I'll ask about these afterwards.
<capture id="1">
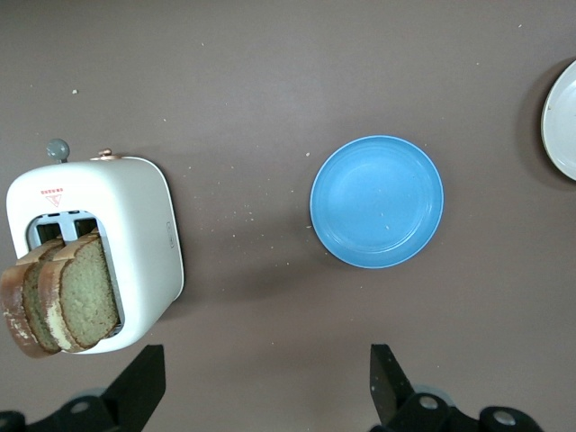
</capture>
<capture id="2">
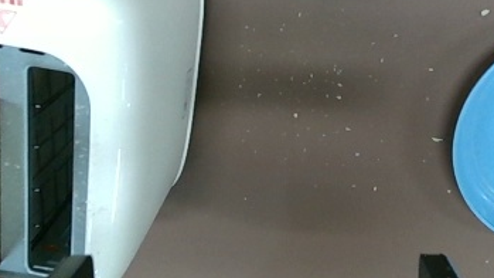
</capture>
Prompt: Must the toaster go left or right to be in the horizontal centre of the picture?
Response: right

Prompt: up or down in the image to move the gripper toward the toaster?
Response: up

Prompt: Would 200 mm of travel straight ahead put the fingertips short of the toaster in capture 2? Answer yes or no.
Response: no

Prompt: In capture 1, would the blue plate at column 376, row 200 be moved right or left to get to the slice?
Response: left

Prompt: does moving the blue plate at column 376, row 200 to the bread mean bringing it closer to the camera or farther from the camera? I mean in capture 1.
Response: closer

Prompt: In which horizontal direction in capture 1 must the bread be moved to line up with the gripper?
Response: right

